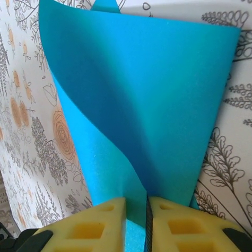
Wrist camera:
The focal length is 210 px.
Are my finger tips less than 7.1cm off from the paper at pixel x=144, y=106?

yep

